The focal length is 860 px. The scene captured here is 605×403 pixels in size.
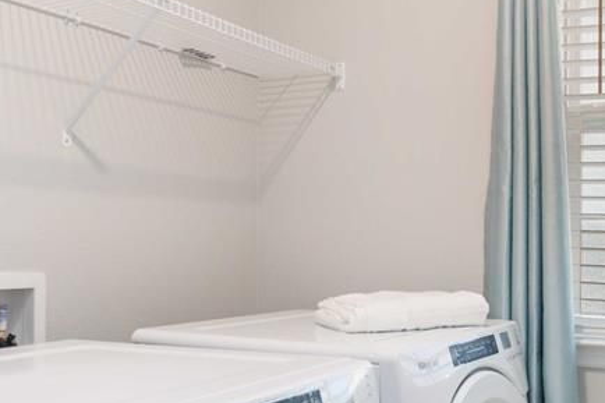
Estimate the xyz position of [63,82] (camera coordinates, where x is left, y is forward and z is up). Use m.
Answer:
(0.54, 2.04, 0.27)

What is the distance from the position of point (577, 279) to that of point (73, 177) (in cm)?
129

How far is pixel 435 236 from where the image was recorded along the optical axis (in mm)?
2393

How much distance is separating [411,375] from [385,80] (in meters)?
1.20

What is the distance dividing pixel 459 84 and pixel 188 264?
2.93 feet

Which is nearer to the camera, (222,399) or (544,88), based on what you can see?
(222,399)

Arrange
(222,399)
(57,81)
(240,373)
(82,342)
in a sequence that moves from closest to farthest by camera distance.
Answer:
(222,399) < (240,373) < (82,342) < (57,81)

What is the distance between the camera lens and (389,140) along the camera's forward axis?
2.49 m

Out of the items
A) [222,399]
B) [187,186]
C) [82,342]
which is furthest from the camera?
[187,186]

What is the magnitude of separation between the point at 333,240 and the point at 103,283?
738 mm

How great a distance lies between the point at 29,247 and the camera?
6.31 ft

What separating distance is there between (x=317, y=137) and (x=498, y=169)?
2.13 ft

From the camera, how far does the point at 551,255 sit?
2082 millimetres

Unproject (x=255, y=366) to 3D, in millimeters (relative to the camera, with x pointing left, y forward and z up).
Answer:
(72, 1355, -260)

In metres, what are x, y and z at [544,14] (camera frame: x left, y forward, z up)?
(-0.61, 2.14, 0.47)

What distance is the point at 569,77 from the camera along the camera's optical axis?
7.42ft

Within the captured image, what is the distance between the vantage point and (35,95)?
1.97m

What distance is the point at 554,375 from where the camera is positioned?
2040mm

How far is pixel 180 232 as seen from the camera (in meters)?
2.36

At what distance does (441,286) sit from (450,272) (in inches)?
1.9

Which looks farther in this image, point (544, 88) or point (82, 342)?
point (544, 88)

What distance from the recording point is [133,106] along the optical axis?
222cm
